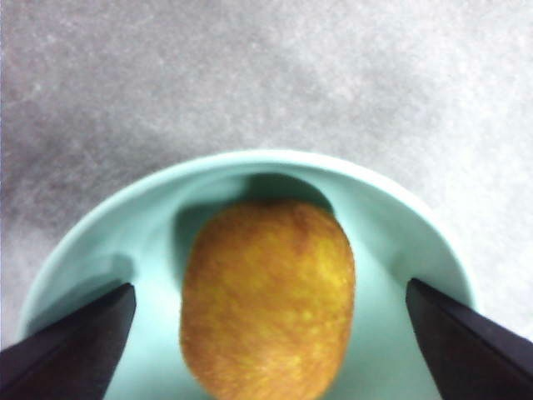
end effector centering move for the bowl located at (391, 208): 3.7 centimetres right, then 2.6 centimetres up
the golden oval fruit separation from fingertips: 1.2 centimetres
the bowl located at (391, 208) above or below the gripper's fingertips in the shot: above
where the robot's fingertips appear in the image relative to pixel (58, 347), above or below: above
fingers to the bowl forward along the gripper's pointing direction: 0.8 centimetres
